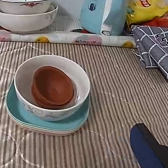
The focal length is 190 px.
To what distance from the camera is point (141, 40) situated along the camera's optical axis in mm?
510

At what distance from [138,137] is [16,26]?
44.2cm

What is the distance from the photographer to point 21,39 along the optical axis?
1.569 ft

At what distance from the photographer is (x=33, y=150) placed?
0.940ft

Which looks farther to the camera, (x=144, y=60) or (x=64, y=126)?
(x=144, y=60)

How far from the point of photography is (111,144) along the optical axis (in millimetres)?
324

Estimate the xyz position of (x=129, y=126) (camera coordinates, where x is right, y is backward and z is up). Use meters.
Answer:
(0.087, -0.355, -0.080)

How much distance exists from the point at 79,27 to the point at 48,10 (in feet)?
0.384

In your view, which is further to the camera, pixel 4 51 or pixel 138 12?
pixel 138 12

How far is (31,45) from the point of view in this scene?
486 millimetres

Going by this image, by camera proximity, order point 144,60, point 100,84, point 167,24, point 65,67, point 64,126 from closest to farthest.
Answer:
point 64,126, point 65,67, point 100,84, point 144,60, point 167,24

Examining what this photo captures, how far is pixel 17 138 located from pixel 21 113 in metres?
0.042

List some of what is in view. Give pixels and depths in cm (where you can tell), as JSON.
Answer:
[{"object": "white bowl", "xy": [52, 109]}, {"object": "blue kettle", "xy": [104, 2], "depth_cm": 50.2}]

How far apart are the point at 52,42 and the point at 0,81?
0.611ft

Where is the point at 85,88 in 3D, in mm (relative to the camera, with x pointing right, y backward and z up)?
(3, -318, -8)

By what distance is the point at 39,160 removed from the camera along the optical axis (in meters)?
0.277

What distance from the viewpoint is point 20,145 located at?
288 millimetres

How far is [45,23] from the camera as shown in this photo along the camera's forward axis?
1.595 ft
